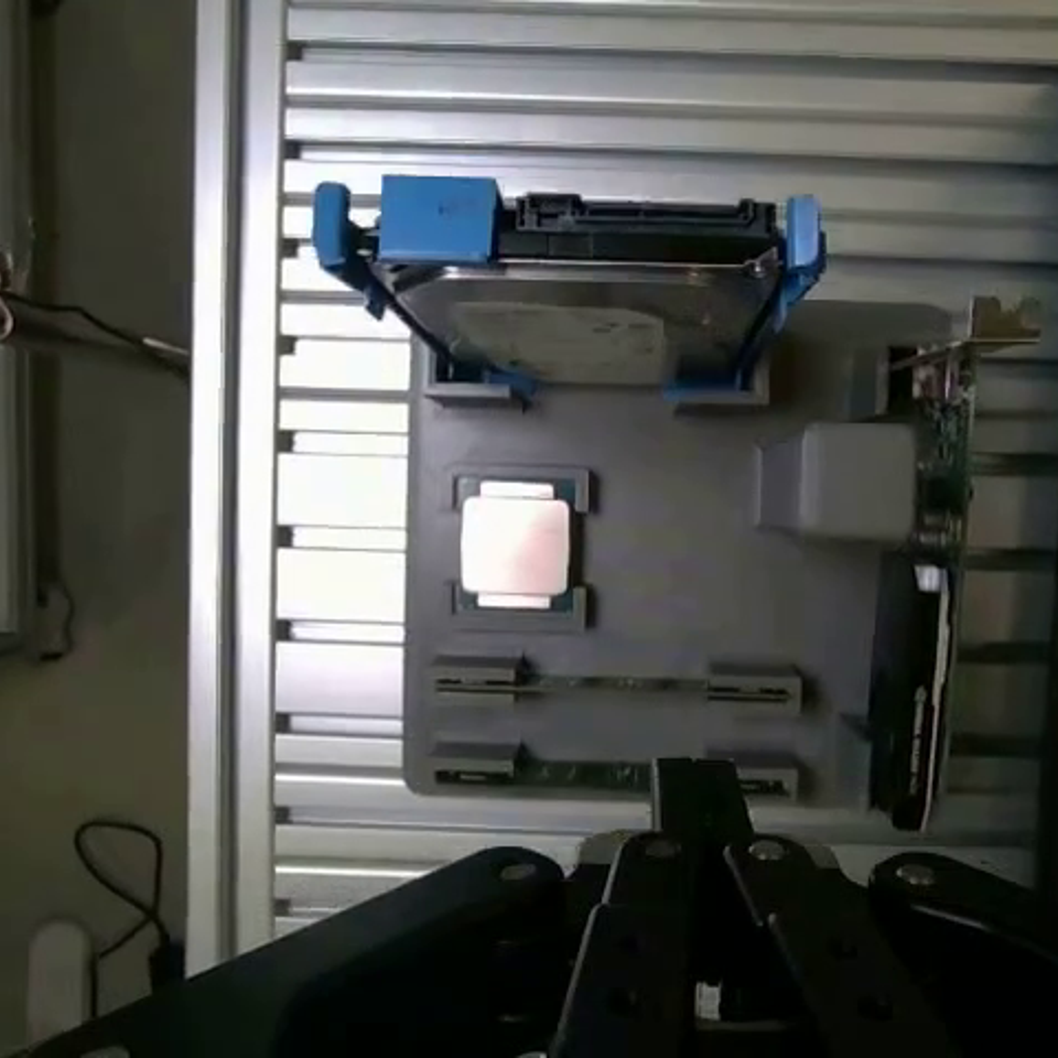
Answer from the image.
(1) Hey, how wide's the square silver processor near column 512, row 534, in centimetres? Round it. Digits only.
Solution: 4
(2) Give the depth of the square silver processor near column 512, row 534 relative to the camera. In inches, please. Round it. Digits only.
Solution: 13
